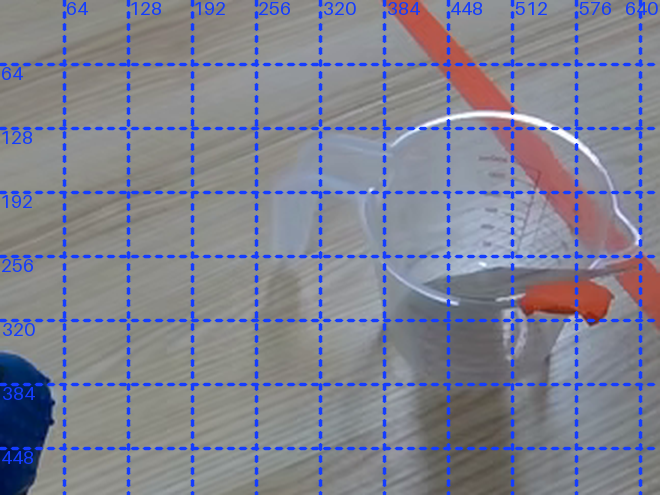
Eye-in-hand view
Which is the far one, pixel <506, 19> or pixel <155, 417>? pixel <506, 19>
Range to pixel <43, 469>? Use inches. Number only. 13.1
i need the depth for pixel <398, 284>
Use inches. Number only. 11.2
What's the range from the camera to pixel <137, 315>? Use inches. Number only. 15.0
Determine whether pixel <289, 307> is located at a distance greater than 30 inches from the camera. No.
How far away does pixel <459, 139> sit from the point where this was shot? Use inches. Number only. 13.0
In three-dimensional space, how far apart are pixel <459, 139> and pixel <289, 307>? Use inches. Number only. 4.4
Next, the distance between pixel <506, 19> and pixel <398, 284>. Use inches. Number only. 10.8
